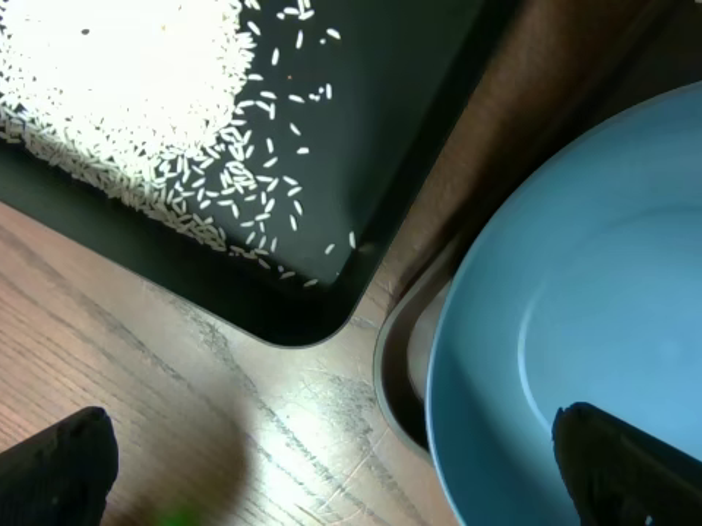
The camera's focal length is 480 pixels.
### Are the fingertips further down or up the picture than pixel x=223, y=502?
In the picture, the fingertips appear further up.

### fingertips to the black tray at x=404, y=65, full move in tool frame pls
Move 2.9 centimetres right, 6.1 centimetres up and 12.9 centimetres forward.

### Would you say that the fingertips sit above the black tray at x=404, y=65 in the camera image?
No.

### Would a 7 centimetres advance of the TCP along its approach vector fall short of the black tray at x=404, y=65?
Yes.

